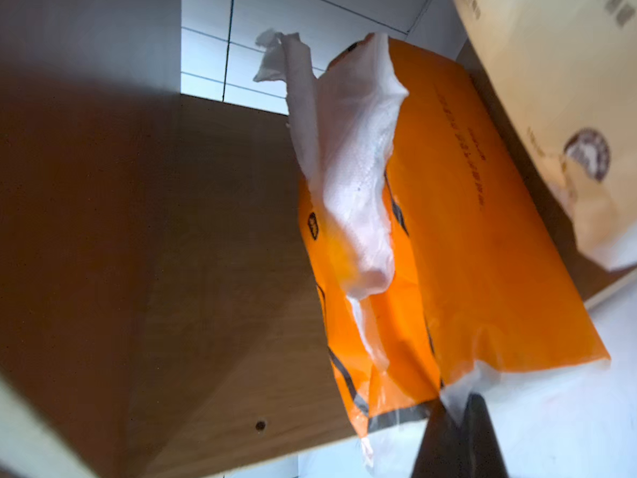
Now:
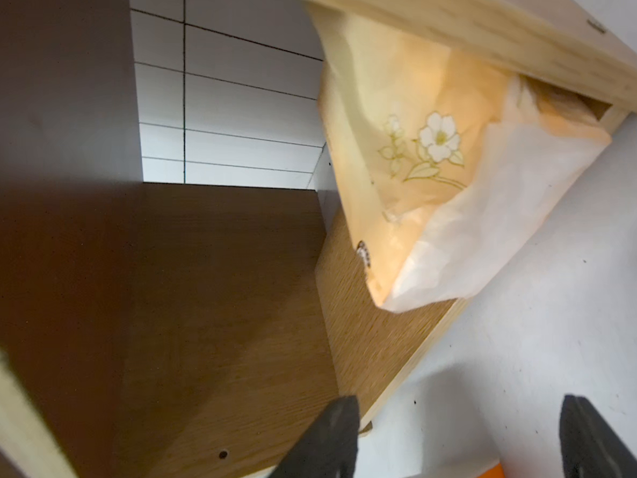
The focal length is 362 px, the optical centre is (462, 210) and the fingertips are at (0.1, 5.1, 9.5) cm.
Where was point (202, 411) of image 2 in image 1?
[237, 369]
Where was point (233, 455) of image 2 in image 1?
[272, 428]
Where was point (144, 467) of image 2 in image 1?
[167, 430]
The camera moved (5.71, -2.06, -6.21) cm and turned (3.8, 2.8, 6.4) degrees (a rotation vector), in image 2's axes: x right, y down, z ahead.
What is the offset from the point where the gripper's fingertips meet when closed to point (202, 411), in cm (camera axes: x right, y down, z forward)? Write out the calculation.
In image 1: (237, 369)
Lens distortion: small
Without the rotation = (237, 369) rotated by (-3.8, -2.8, -6.4) degrees = (225, 431)
Shift in x = 225 - 202 = 23 px
Pixels from centre = 225 - 462 = -237 px
Depth = (focal length * move right - pixels from centre * move ahead) / shift = (362 * 5.71 - (-237) * (-6.21)) / 23 = (2067.02 - 1471.77) / 23 = 595.25 / 23 = 25.9 cm
Right of the camera ~ -18.7 cm
Down from the camera ~ 13.4 cm
From the fingertips = (right, down, depth) - fingertips = (-18.7, 13.4, 25.9) - (0.1, 5.1, 9.5) = (-18.8, 8.3, 16.4) cm
Between the fingers? no
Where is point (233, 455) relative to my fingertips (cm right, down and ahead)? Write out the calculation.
In image 1: (272, 428)
Lens distortion: small, but non-square pixels can throw off triangulation
Depth by eye ~ 25.0 cm
Right of the camera ~ -15.9 cm
Down from the camera ~ 15.9 cm
From the fingertips = (right, down, depth) - fingertips = (-15.9, 15.9, 25.0) - (0.1, 5.1, 9.5) = (-16.0, 10.8, 15.5) cm
Between the fingers? no
